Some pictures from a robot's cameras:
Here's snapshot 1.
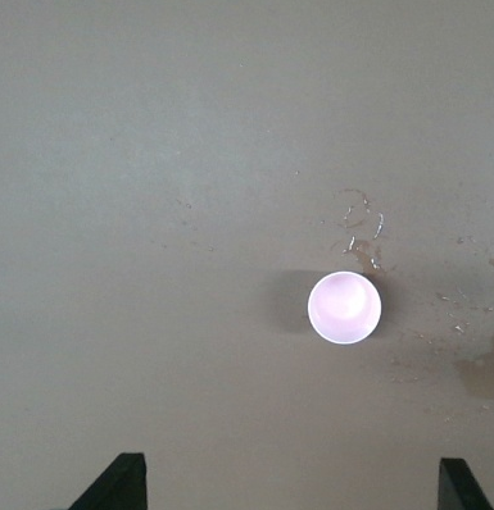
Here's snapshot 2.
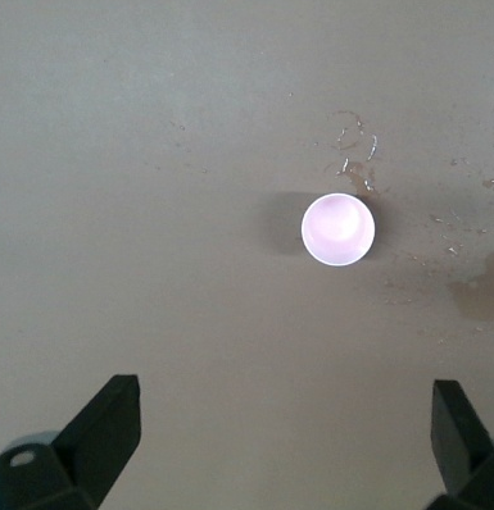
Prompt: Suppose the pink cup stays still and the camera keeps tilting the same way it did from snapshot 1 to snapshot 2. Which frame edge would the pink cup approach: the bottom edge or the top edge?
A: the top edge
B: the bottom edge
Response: A

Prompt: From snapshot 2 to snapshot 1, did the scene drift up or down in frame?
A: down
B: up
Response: A

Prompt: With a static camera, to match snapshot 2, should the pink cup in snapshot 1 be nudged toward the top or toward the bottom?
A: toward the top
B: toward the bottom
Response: A

